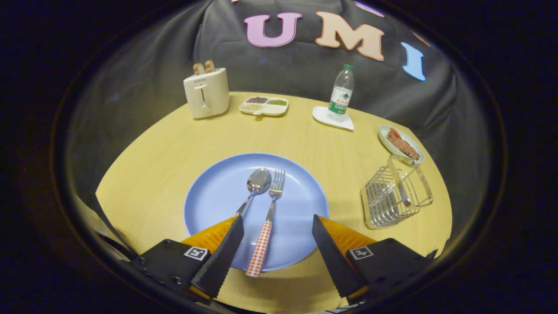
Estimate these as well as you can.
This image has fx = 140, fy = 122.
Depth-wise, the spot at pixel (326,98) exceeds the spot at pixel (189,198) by 44.4 cm.
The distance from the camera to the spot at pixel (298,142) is 34.2 cm.
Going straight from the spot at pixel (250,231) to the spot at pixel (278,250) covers 5.0 cm.
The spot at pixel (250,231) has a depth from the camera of 18.0 cm.
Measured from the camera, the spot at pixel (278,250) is 15.8 cm away.
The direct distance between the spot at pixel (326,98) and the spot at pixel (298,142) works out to 45.8 cm.
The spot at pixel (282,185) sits 24.1 cm from the camera.
